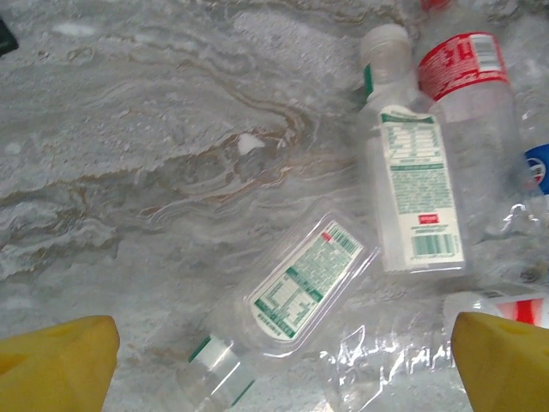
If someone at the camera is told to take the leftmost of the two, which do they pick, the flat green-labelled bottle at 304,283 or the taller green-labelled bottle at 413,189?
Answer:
the flat green-labelled bottle
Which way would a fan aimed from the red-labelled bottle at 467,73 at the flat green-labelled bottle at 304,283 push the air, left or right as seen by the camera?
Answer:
left
